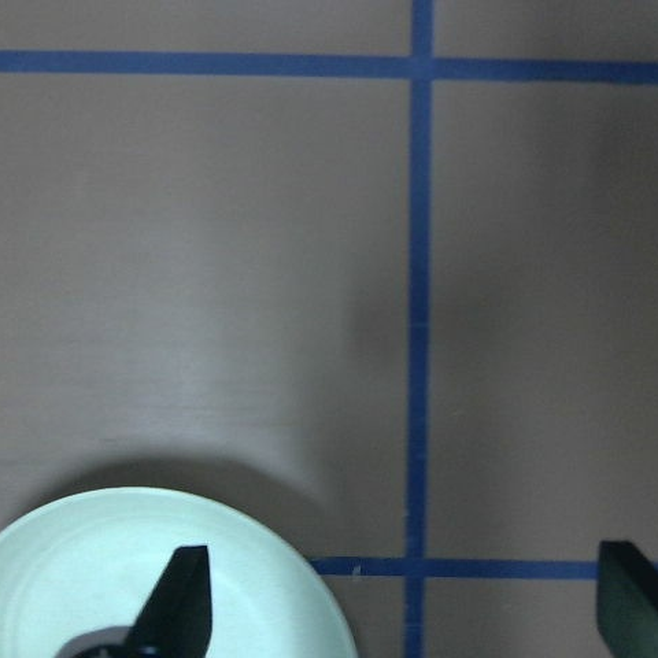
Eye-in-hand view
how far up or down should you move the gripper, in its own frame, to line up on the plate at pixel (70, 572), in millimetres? It's 70 mm down in the gripper's frame.
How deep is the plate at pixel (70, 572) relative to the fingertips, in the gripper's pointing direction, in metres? 0.131 m ahead.
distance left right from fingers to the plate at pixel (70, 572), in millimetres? Best guess: 144 mm to the left.
